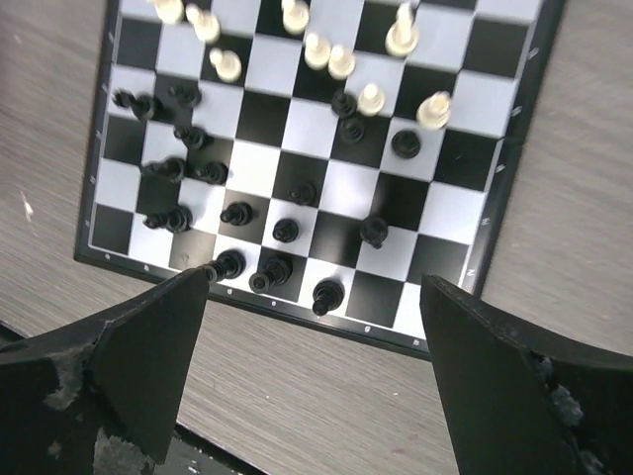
Nudging the white pawn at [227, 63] sideways with fingers on its left side in the camera's view: away from the gripper or toward the gripper?
Toward the gripper
With a left-right mirroring error, which side of the gripper would the white pawn show up on in the camera image, left or right?
Right
To move the board at [482, 51] off the picture by the shortest route, should it be slid right or left?
Right
